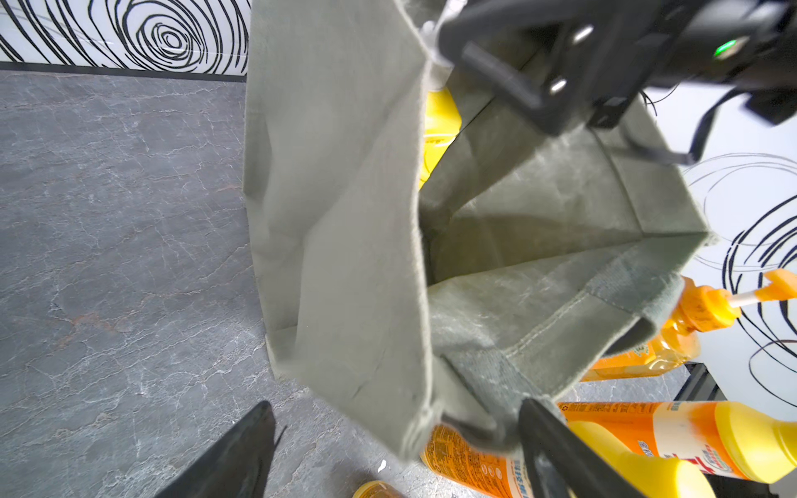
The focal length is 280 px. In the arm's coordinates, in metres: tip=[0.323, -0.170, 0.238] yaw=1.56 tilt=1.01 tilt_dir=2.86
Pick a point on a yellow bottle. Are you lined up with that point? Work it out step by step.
Yellow bottle: at (707, 310)
Going straight down, the gripper lands at: (306, 408)
Error right in the picture ≈ 0.296 m
Error up in the picture ≈ 0.070 m
Picture right, in the arm's axes = (cos(yaw), sin(yaw)) = (cos(1.56), sin(1.56)) = (0.011, 1.000)
Picture up, in the arm's axes = (-sin(yaw), cos(yaw)) = (-1.000, 0.011)
Move = error right × picture right + error up × picture up = 0.296 × (0.011, 1.000) + 0.070 × (-1.000, 0.011) = (-0.067, 0.297) m
Target = tip + move = (0.323, -0.170) + (-0.067, 0.297) = (0.256, 0.127) m
Distance to move = √((-0.067)² + 0.297²) = 0.304 m
Lined up (within 0.02 m)? 0.304 ≥ 0.02, so no
